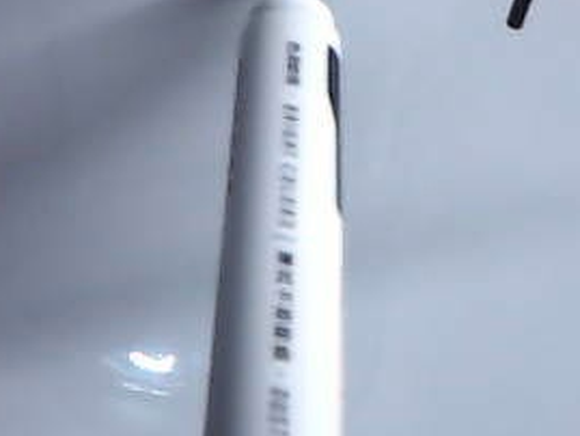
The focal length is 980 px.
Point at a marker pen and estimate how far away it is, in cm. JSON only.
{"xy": [272, 434], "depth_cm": 9.9}
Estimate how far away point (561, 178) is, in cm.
18.6
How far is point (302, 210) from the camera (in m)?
0.12
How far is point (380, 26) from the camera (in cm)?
17.4
